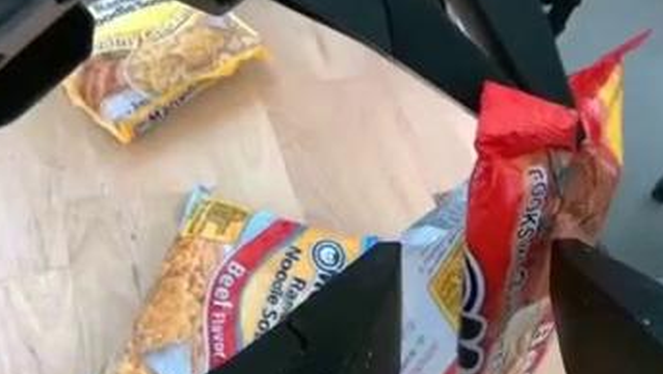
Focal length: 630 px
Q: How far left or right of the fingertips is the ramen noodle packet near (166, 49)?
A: About 7.1 inches left, I think.
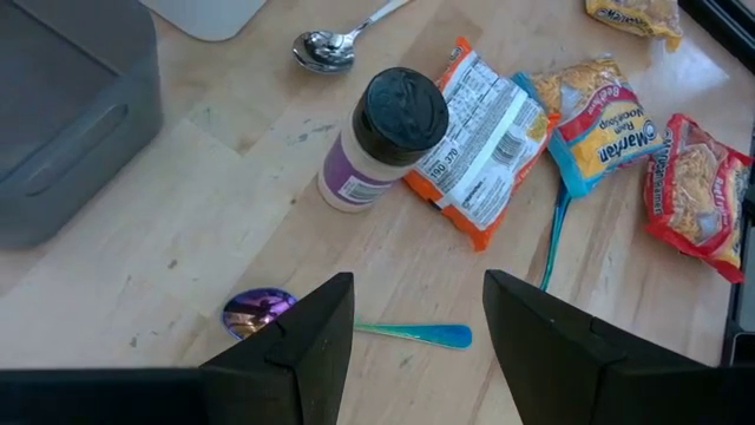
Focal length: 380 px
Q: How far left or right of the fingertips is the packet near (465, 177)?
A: About 2.0 inches right, I think.
